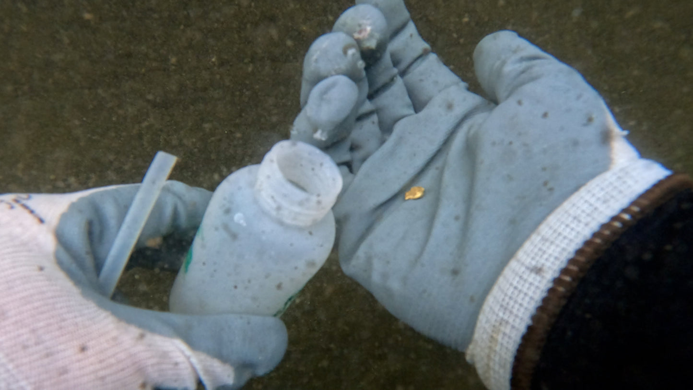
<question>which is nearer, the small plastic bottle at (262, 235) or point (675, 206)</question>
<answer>Point (675, 206).</answer>
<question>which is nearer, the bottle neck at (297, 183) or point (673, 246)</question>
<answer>Point (673, 246).</answer>
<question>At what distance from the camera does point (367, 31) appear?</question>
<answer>22.3 centimeters.</answer>
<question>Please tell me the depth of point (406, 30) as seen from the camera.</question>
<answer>26.2 centimeters.</answer>
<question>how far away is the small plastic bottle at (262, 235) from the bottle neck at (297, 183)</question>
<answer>2.5 centimeters.</answer>
